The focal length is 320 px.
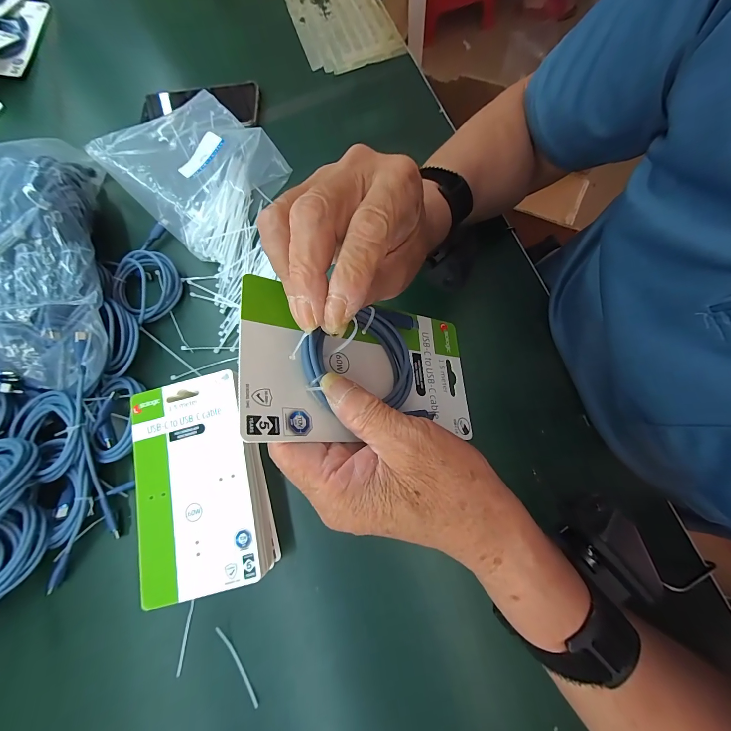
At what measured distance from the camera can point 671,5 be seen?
0.627 ft

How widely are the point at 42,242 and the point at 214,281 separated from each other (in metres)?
0.151

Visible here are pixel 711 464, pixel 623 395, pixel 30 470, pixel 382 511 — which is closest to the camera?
pixel 382 511

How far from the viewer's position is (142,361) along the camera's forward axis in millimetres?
359

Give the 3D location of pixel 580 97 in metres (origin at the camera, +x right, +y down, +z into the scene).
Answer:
(0.168, -0.209, 0.253)

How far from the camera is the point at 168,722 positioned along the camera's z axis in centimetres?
26.3

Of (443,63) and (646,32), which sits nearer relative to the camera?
(646,32)

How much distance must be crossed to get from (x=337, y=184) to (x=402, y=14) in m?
1.294

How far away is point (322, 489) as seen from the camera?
158 millimetres

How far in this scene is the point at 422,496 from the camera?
0.499ft

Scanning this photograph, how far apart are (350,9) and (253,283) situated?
0.553 metres

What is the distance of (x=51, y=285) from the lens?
30.4 centimetres

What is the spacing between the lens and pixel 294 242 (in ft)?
0.497

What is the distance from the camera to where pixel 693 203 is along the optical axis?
0.176 meters

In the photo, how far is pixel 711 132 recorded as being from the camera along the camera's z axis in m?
0.164

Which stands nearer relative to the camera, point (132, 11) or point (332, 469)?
point (332, 469)

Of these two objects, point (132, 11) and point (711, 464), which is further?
point (132, 11)

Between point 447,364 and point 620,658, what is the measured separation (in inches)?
7.50

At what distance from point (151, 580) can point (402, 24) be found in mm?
1468

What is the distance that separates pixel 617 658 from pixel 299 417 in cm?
19.9

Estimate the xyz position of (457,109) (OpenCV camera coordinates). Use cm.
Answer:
(23.1, -64.4, 81.3)

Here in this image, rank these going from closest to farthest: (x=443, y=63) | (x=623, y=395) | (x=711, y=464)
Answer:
(x=711, y=464), (x=623, y=395), (x=443, y=63)

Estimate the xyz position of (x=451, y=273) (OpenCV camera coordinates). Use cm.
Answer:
(7.5, -8.0, 28.0)
